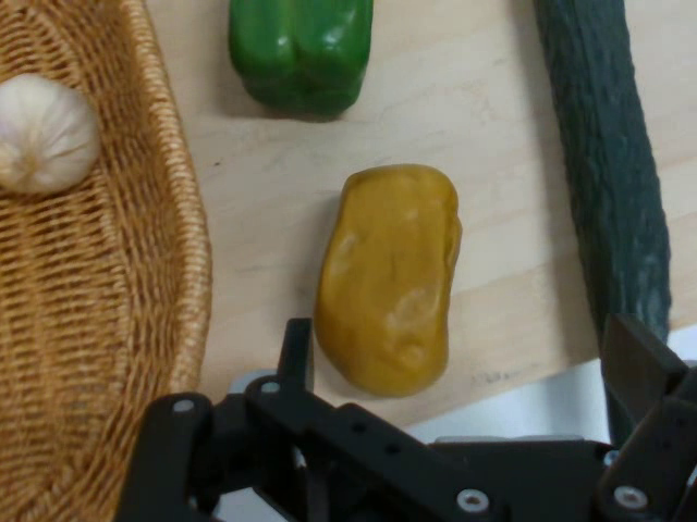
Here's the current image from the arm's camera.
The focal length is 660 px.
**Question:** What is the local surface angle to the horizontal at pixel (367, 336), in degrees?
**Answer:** 24

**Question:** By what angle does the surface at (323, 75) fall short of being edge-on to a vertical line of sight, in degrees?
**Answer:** 4

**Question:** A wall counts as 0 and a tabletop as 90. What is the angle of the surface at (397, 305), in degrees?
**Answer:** 86

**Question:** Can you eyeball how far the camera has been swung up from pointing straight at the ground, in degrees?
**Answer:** 18

